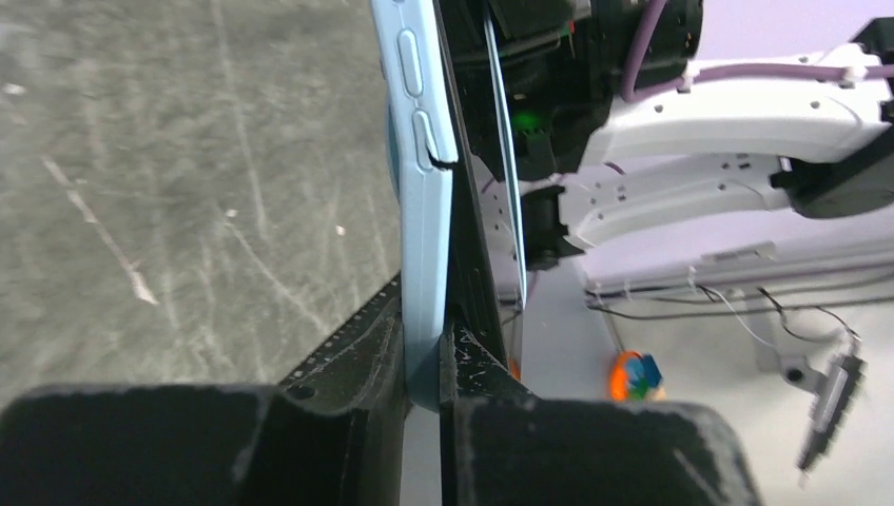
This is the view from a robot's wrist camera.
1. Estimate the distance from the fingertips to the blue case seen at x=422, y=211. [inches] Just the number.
2.3
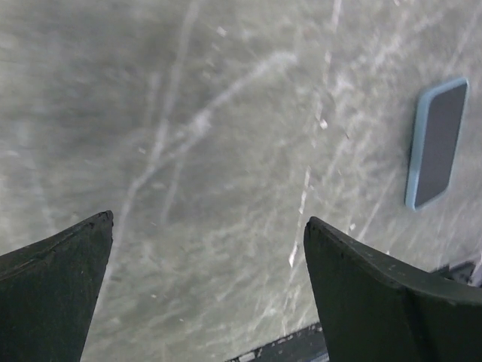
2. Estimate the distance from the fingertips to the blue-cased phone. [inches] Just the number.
13.5
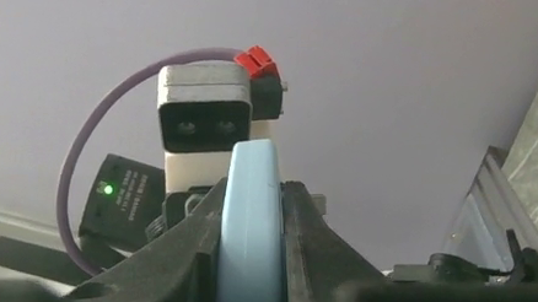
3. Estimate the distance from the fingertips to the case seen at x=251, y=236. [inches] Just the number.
1.7
